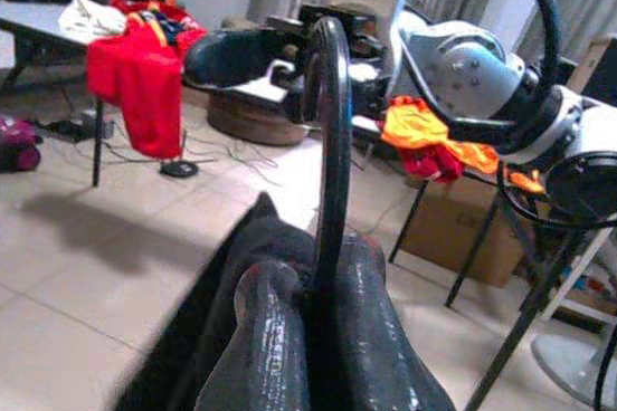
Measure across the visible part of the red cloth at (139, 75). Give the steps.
True span: about 21.5 cm
Edges: (87, 65), (180, 84)
Apparent span = sqrt((180 - 87)^2 + (84 - 65)^2) = 95 px
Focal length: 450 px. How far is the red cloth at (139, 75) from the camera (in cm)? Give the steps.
Depth = focal length * true span / apparent span = 450 * 21.5 / 95 = 101.8 cm
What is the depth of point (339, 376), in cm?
6.7
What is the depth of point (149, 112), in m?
1.009
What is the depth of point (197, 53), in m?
0.239
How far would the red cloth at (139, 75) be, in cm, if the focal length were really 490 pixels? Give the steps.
Depth = focal length * true span / apparent span = 490 * 21.5 / 95 = 110.9 cm
